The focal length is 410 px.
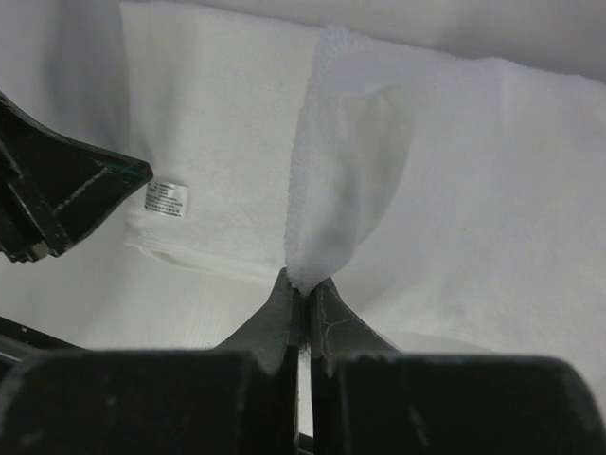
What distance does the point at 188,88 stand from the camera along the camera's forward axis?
0.904 feet

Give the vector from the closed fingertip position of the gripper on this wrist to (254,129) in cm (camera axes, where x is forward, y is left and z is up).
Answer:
(12.9, 3.4, 8.4)

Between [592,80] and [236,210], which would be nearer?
[592,80]

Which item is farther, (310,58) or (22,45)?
(22,45)

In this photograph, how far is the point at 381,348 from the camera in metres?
0.079

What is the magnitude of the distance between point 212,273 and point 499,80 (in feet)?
0.791

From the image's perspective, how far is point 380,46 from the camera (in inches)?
9.08

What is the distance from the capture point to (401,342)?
0.312 metres

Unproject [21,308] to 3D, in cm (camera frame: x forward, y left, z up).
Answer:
(37.7, 25.8, -7.4)

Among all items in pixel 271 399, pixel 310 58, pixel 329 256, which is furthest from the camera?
pixel 310 58

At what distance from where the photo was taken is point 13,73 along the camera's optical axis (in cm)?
29.3

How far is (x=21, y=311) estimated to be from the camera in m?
0.378

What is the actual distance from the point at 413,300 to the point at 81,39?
0.290 m

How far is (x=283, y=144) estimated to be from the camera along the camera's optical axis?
278mm

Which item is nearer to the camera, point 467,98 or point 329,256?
point 329,256

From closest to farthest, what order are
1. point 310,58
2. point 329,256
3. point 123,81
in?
point 329,256 < point 310,58 < point 123,81

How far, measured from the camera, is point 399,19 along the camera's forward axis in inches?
9.45

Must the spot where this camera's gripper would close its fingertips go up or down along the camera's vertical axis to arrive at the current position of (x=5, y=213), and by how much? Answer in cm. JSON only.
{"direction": "up", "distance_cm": 2.4}

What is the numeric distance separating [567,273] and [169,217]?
11.38 inches

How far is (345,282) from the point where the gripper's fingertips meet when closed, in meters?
0.148

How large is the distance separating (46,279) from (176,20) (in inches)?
9.74

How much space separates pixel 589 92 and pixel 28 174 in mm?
312

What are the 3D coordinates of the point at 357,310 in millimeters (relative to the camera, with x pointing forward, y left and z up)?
(301, -40, -61)

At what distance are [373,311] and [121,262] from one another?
207 mm

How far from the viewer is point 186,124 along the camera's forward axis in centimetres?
28.5

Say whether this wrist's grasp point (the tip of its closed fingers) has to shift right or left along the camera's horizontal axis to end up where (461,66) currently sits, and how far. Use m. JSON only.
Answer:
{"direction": "right", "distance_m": 0.091}

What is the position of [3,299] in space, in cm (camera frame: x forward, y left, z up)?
(37.6, 27.4, -6.6)
